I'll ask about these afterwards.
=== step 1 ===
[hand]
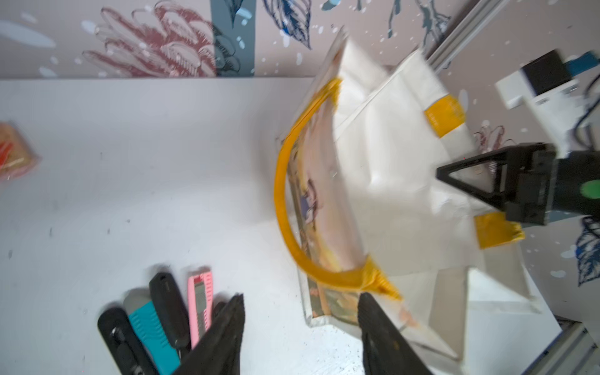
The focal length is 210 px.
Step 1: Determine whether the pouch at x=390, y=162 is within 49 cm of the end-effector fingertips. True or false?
True

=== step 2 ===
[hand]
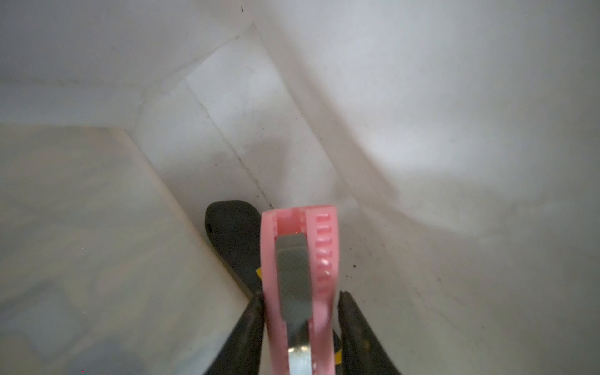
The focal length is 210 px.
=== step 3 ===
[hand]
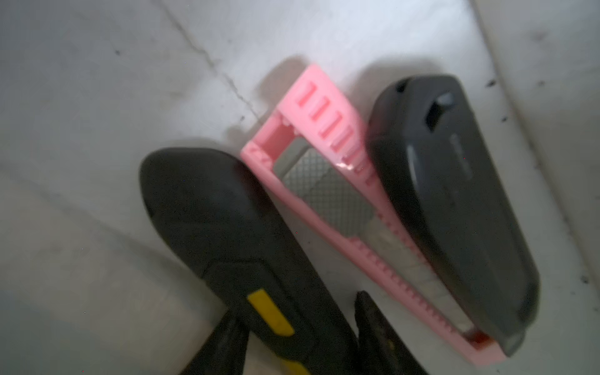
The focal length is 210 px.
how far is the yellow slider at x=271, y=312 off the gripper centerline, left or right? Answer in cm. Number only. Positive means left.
0.9

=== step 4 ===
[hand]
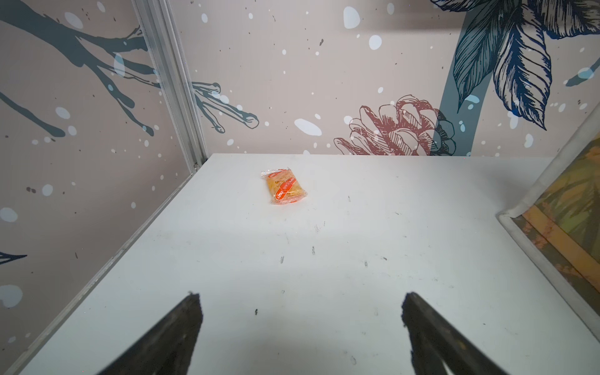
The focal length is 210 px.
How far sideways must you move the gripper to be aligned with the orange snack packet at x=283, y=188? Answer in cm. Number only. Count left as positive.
2.4

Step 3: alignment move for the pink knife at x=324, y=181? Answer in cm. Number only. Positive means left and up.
-0.8, 5.8

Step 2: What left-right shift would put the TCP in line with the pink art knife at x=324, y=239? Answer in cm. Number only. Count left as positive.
-1.1

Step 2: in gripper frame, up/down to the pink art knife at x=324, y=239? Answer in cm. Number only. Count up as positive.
3.0

